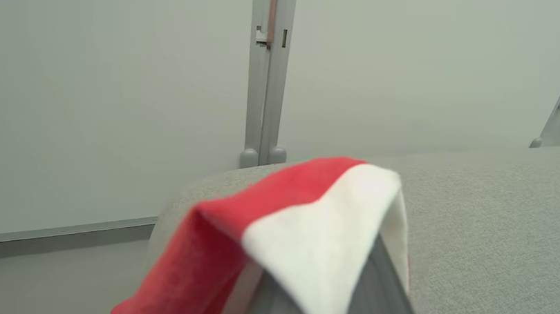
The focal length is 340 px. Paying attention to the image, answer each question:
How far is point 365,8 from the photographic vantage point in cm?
68.6

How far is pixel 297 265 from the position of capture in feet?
0.228

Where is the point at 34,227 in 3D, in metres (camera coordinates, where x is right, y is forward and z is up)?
(-0.498, 0.738, -0.144)

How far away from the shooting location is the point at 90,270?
2.431 feet

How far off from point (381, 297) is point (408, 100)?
851 mm

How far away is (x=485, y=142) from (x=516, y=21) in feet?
1.222

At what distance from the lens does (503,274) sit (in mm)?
328

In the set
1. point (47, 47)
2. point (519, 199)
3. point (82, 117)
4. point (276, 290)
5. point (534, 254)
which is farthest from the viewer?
point (82, 117)

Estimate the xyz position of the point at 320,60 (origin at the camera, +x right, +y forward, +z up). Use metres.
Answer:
(0.089, 0.722, 0.210)

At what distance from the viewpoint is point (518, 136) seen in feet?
3.400

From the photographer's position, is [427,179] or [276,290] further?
[427,179]

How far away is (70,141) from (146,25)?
264 millimetres

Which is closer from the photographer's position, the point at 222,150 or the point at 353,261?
the point at 353,261

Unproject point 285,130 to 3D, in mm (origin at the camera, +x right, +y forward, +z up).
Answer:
(14, 788, 62)

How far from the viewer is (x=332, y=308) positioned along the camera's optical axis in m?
0.065

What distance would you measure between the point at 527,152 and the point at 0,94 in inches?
37.90

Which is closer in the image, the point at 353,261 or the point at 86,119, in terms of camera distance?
the point at 353,261

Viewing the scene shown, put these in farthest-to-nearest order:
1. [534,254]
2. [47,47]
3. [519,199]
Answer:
[47,47]
[519,199]
[534,254]

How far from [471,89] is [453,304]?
0.763 meters

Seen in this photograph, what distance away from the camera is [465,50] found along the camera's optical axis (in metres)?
0.805

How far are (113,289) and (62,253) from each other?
16.2 cm

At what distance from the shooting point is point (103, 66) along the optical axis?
2.028 ft

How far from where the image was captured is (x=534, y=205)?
0.440 m
